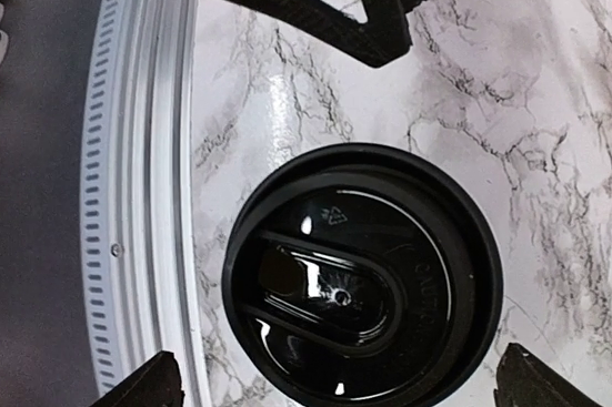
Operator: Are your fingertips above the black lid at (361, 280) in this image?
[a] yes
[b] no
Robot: b
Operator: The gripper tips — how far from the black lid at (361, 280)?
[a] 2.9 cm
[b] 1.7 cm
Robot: a
